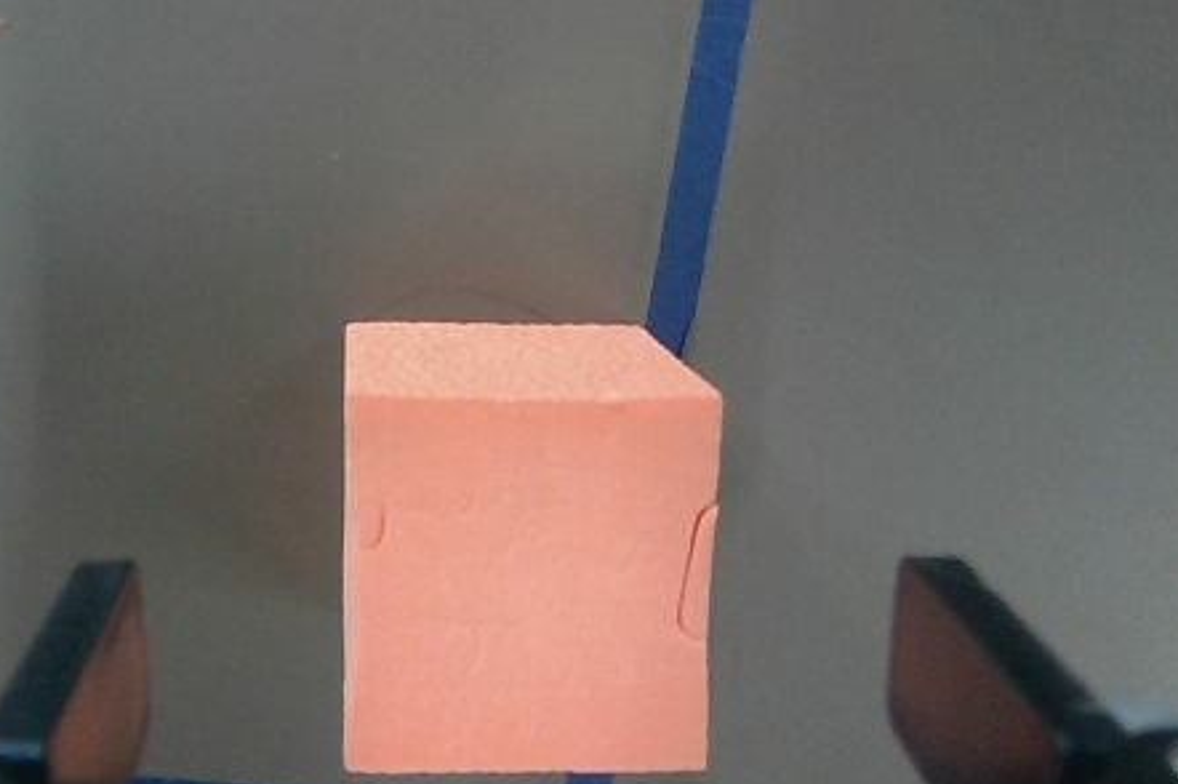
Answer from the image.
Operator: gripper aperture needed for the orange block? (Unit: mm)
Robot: 58 millimeters
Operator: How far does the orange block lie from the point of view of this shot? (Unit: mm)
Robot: 196 millimeters
